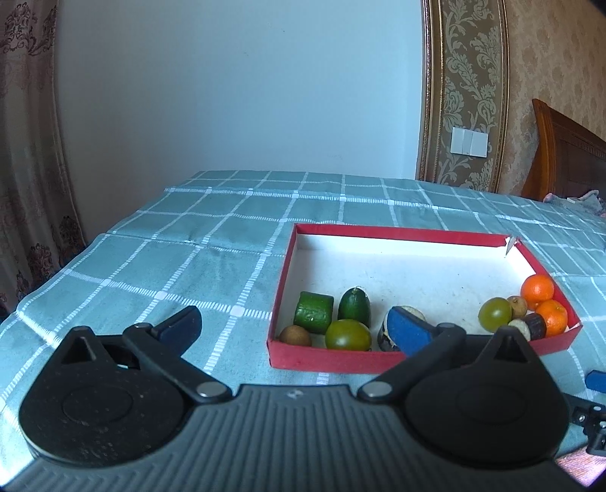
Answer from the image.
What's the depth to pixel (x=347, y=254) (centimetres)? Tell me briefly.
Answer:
It's about 33.7 cm away.
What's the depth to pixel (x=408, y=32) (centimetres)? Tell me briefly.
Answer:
It's about 65.8 cm away.
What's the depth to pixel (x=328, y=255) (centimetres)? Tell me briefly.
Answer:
It's about 33.8 cm away.
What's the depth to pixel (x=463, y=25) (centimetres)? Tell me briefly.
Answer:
It's about 59.9 cm away.
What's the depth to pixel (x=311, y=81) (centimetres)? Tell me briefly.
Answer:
It's about 74.5 cm away.
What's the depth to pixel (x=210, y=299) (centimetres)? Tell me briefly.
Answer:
It's about 27.4 cm away.
